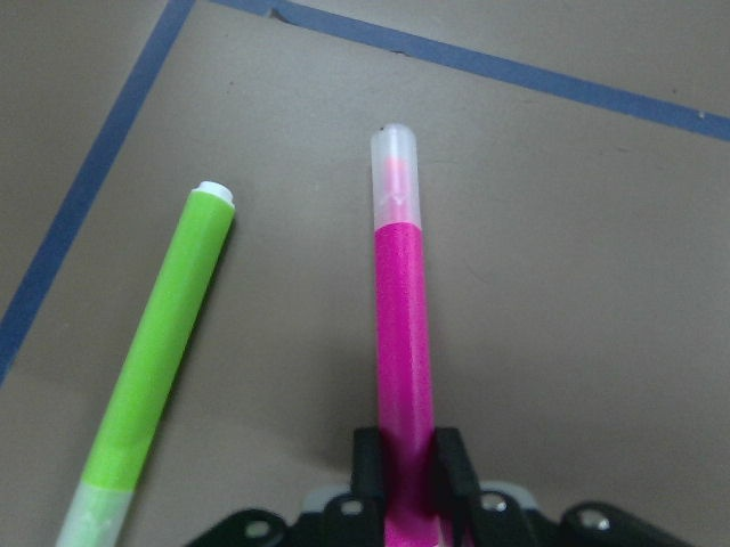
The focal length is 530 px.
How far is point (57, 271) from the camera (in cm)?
18.0
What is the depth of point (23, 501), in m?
0.159
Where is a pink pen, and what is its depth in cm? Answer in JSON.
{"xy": [404, 364], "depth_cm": 15.2}
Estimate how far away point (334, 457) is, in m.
0.162
